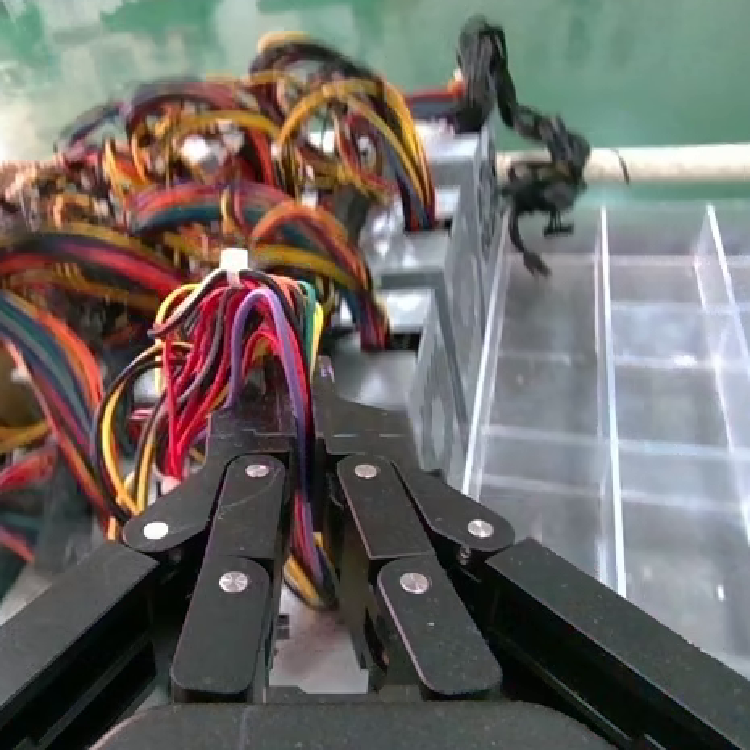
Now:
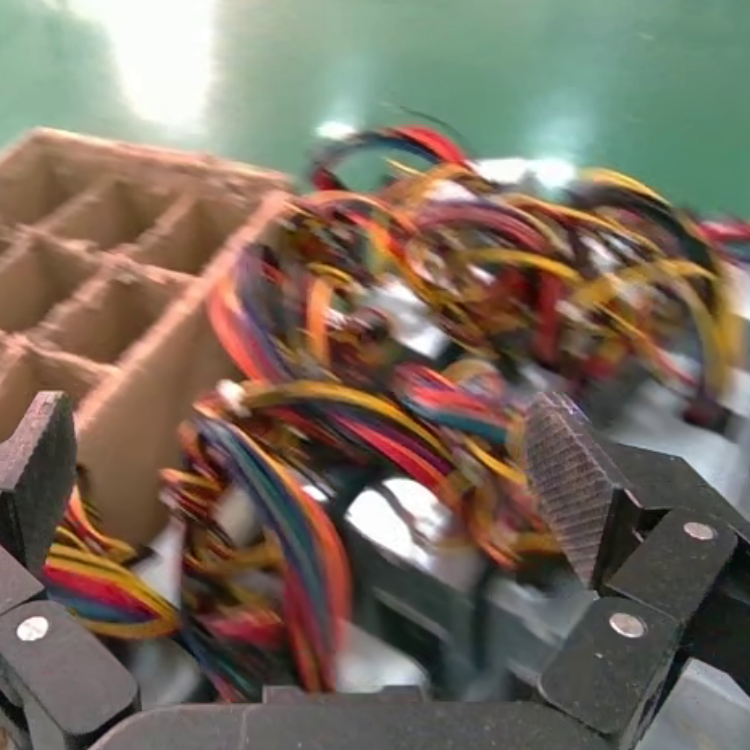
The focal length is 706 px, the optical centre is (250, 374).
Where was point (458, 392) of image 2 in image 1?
[170, 194]
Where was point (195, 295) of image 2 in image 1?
out of view
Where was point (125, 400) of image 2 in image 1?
out of view
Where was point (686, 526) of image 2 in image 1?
on the gripper
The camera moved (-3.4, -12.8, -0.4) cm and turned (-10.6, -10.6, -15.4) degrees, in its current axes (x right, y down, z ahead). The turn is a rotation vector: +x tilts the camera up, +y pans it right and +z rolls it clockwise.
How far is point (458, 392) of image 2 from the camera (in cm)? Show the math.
Match in image 1: (170, 194)
Lens distortion: small
With the camera's turn undone = (170, 194) rotated by (10.6, 10.6, 15.4) degrees = (372, 49)
Shift in y = 49 - 392 = -343 px
Pixels from centre = 49 - 374 = -325 px
Depth = (focal length · move down - pixels from centre · move ahead) / shift = (706 · (-12.8) - (-325) · (-0.4)) / (-343) = (-9036.8 - 130) / (-343) = -9166.8 / (-343) = 26.7 cm
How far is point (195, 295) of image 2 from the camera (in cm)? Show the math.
Match in image 1: out of view, so can't triangulate
Estimated depth ≈ 40.3 cm
